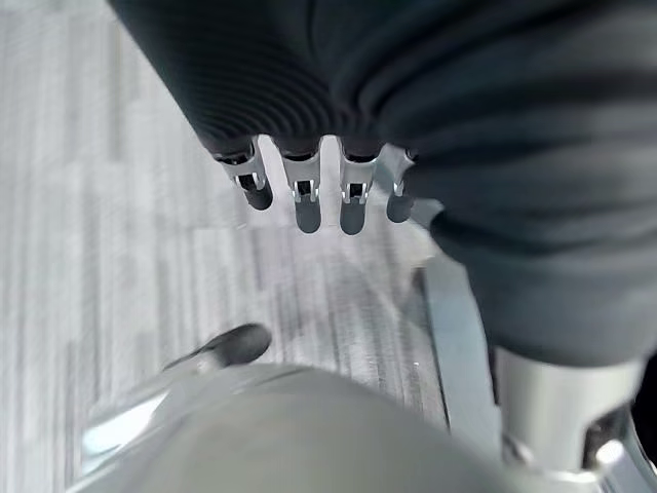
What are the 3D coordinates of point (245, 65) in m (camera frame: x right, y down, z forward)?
(-0.018, -0.040, 0.064)

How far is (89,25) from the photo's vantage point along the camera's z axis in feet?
1.754

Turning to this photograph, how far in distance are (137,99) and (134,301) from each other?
1.111ft

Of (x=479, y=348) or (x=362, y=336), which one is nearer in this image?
(x=479, y=348)

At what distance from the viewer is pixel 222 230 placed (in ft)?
1.744

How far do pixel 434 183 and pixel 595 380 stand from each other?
0.056m

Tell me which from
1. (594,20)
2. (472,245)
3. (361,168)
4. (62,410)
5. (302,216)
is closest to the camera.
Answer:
(594,20)

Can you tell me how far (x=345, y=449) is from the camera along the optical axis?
14.4cm

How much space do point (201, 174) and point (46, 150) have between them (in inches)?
8.56

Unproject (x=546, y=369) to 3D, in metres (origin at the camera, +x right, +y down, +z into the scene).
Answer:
(0.049, 0.024, 0.074)

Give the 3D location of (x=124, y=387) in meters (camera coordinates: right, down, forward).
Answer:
(-0.295, 0.173, 0.448)

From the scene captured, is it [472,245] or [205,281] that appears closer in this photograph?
[472,245]

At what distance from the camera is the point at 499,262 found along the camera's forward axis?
6.6 cm

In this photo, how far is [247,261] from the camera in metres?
0.533

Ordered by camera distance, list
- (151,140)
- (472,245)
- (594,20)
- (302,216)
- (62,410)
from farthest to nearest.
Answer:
(151,140) > (62,410) > (302,216) > (472,245) > (594,20)

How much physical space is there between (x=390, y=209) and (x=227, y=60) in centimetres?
12.7

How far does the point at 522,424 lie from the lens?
8.6 centimetres

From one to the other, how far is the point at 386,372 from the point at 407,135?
55.1 cm

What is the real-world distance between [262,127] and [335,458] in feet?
0.516

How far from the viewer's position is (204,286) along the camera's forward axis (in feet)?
1.656

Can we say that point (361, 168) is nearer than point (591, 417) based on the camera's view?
No

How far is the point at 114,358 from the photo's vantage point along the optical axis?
45.1 cm

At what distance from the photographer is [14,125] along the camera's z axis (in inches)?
18.49
